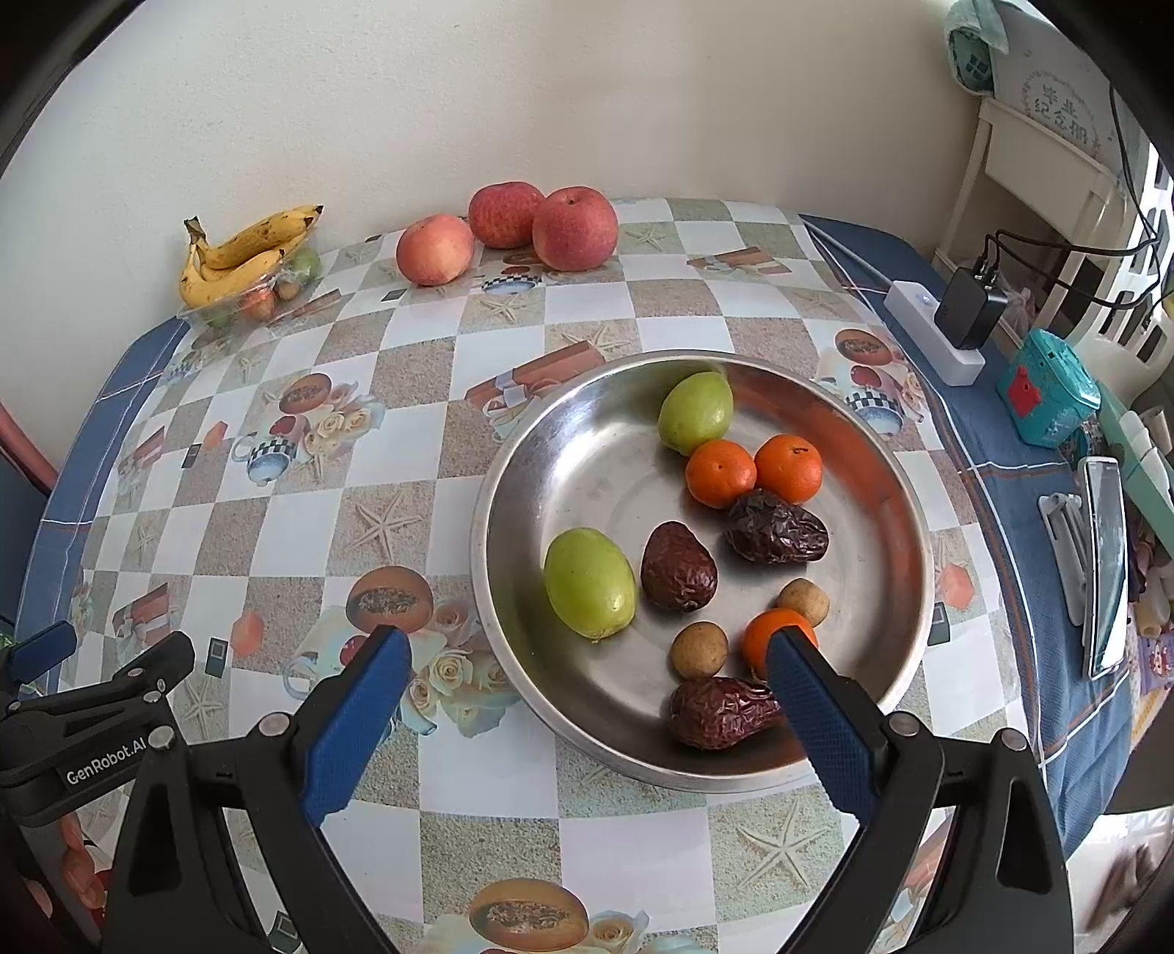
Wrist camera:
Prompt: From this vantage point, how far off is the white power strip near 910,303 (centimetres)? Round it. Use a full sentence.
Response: From the lens, the white power strip near 910,303 is about 30 centimetres away.

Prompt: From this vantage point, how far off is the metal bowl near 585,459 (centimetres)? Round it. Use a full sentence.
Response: From the lens, the metal bowl near 585,459 is about 25 centimetres away.

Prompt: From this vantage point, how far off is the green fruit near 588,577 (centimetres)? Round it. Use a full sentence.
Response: From the lens, the green fruit near 588,577 is about 18 centimetres away.

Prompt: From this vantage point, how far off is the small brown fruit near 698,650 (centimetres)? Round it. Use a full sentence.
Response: From the lens, the small brown fruit near 698,650 is about 18 centimetres away.

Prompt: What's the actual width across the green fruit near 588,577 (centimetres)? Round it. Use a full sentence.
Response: The real-world width of the green fruit near 588,577 is close to 4 centimetres.

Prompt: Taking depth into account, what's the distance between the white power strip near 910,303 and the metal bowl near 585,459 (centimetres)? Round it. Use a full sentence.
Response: The distance separating the white power strip near 910,303 and the metal bowl near 585,459 is roughly 33 centimetres.

